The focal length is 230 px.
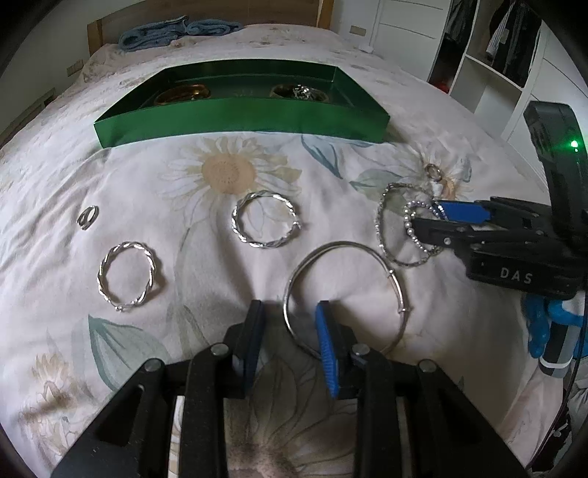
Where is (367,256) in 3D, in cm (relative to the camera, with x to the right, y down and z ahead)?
(4.2, 0.5, 12.1)

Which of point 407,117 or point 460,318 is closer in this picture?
point 460,318

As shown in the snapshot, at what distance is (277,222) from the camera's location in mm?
126

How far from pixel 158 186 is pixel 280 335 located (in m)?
0.124

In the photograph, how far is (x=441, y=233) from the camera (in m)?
0.122

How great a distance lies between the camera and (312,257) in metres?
0.116

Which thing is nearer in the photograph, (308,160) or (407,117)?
(308,160)

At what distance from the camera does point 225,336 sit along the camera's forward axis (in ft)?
0.278

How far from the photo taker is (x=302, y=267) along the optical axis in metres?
0.112

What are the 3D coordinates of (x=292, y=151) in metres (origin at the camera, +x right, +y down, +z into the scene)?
(0.001, -0.075, 0.166)

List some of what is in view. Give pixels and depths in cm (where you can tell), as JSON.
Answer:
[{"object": "wide band ring", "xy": [433, 170]}, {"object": "green tray", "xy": [239, 121], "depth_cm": 17.2}, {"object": "pearl bracelet", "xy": [408, 220]}, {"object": "thin silver bangle", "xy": [367, 250]}, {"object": "blue towel", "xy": [176, 31]}, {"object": "small ring", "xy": [88, 217]}]

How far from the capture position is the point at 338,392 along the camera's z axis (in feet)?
0.215

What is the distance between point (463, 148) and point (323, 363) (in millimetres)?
350

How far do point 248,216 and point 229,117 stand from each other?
0.107 metres

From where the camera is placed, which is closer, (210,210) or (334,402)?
(334,402)

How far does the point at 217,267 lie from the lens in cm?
10.7

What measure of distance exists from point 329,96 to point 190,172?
23.8 cm

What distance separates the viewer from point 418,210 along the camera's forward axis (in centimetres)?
14.7
